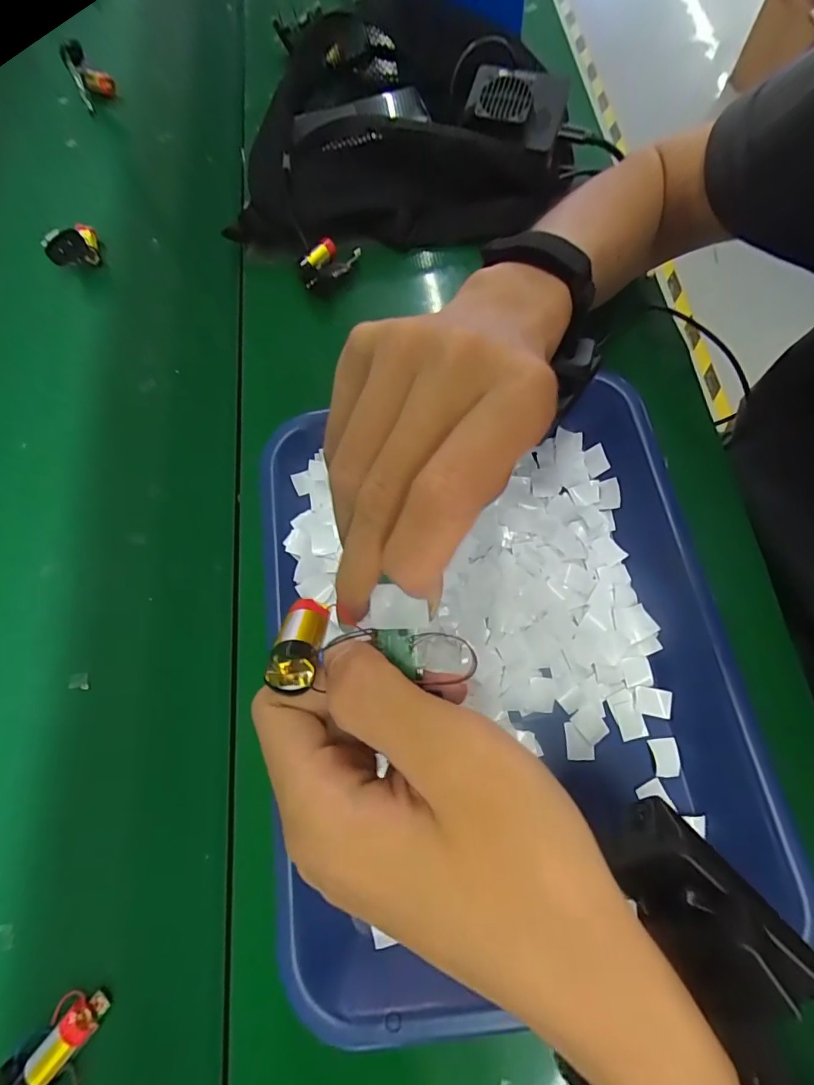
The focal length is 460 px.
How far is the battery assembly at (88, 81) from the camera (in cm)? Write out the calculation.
Edge pixels: (70, 39), (104, 101)
Real span ~ 7.4 cm
Span in pixels = sqrt((104 - 70)**2 + (101 - 39)**2) = 71 px
Distance = focal length * real span / span in pixels = 460 * 7.4 / 71 = 47.9 cm
